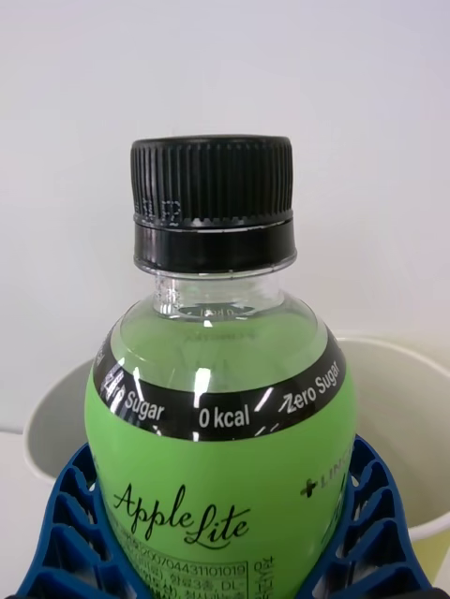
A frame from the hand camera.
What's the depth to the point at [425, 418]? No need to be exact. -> 326 millimeters.
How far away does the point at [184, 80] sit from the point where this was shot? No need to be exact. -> 313 millimeters.
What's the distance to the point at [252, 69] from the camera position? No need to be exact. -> 296 millimeters.
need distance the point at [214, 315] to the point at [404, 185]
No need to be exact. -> 288 millimeters.
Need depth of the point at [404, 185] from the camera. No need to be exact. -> 301 millimeters.
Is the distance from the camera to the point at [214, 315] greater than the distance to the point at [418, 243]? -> Nope.
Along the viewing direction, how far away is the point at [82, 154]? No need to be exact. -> 368 millimeters.
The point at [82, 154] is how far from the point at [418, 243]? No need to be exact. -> 329 millimeters.
